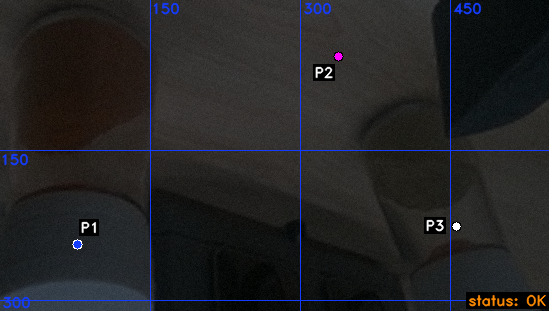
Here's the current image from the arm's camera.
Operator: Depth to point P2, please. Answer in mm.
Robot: 314 millimeters
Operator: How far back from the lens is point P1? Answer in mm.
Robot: 190 millimeters
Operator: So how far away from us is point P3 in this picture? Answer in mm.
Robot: 312 millimeters
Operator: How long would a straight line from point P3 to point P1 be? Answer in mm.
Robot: 204 millimeters
